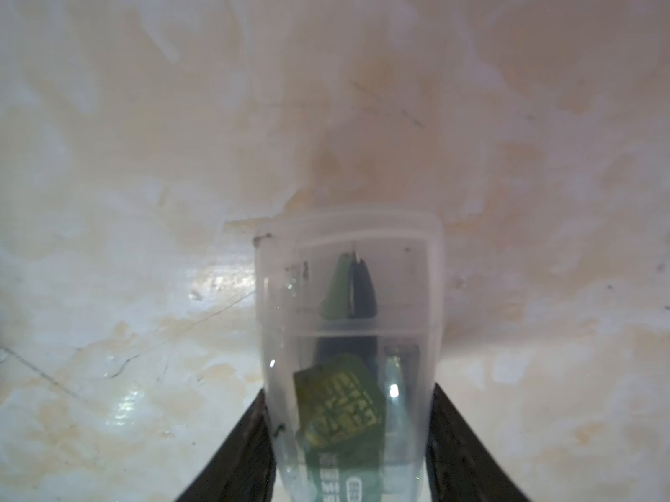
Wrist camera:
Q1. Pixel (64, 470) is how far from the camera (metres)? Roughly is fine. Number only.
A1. 0.14

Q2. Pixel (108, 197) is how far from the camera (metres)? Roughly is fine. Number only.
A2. 0.09

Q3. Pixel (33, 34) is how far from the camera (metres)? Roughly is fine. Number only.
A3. 0.07

